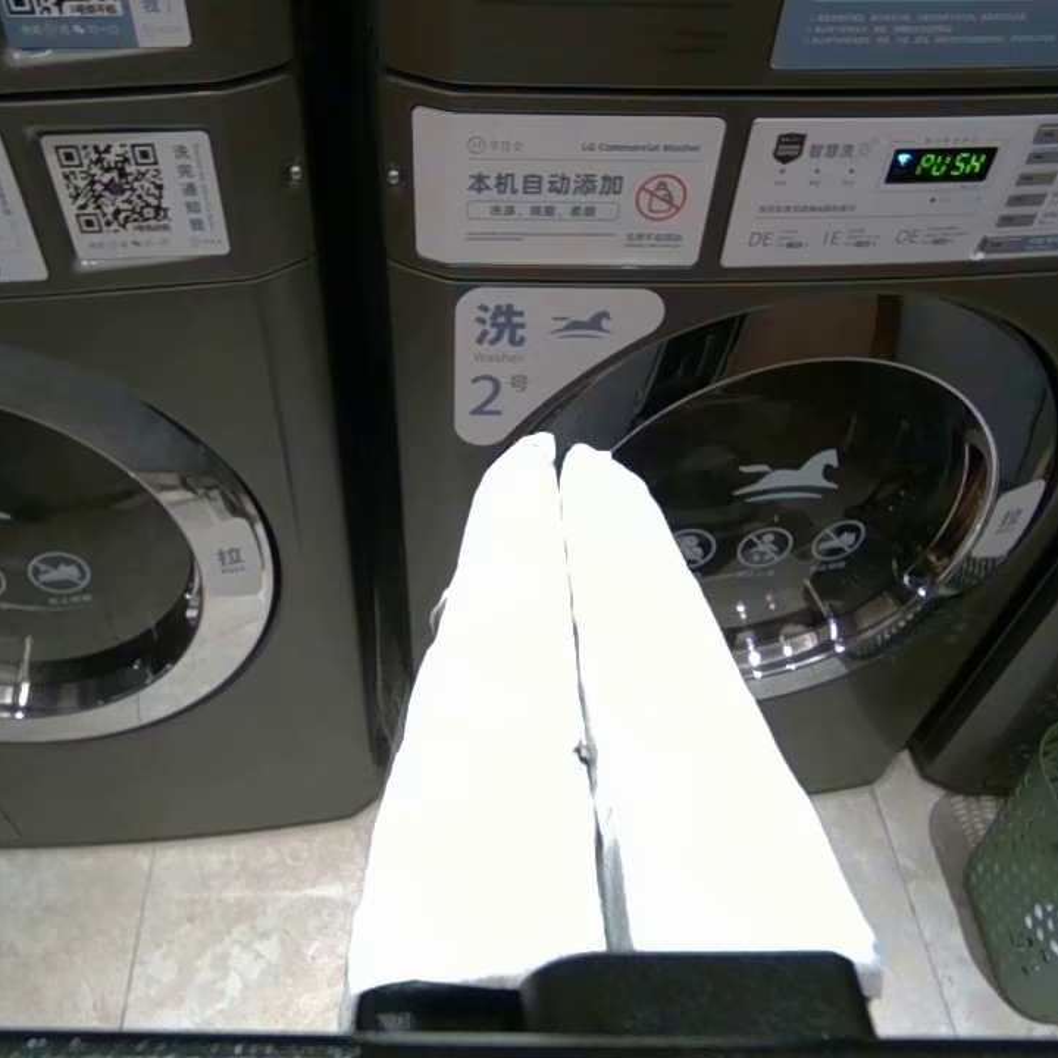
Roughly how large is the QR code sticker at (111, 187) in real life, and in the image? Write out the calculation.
Real size ~ 6.2 cm
Edges: (62, 189), (164, 185)
Apparent size = sqrt((164 - 62)**2 + (189 - 185)**2) = 102 px
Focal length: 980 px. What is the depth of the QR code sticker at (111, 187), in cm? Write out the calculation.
Distance from the camera = focal length * real size / apparent size = 980 * 6.2 / 102 = 59.6 cm
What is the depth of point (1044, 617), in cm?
108.3
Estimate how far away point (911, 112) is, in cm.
59.2
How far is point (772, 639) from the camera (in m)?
1.05
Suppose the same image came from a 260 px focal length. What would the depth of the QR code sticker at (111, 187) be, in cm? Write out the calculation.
Distance from the camera = focal length * real size / apparent size = 260 * 6.2 / 102 = 15.8 cm
